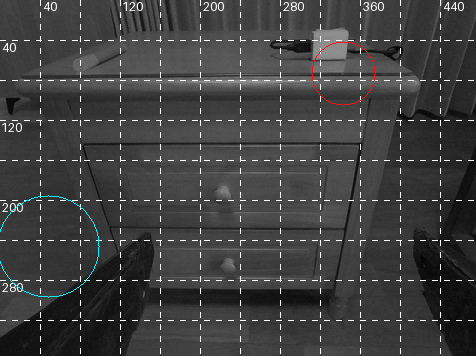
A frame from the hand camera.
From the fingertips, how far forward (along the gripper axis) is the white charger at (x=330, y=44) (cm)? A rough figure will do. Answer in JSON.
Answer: {"value_cm": 37}
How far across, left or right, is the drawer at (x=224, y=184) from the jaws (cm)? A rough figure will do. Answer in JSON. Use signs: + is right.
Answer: {"right_cm": -5}
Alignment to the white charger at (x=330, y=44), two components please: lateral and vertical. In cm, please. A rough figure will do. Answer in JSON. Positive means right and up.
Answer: {"right_cm": 9, "up_cm": 0}
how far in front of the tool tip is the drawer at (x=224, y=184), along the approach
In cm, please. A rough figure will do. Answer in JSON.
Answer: {"value_cm": 30}
